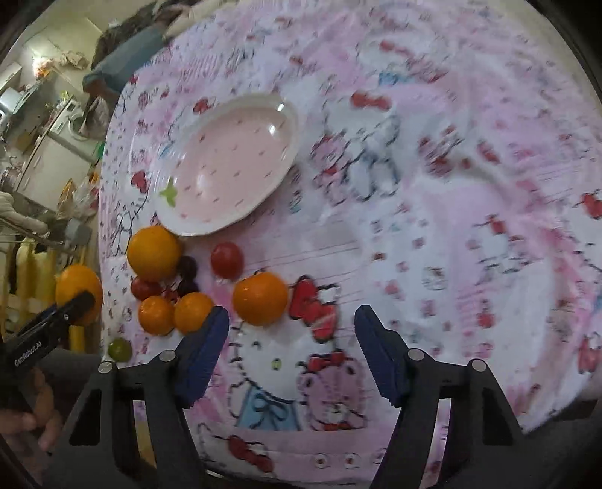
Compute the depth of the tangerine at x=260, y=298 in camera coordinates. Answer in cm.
15.7
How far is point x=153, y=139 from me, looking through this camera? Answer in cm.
31.2
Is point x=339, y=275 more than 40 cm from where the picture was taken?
no
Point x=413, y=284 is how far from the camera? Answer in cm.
14.4
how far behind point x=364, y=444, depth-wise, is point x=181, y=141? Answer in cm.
15.9
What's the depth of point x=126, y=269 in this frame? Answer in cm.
24.6
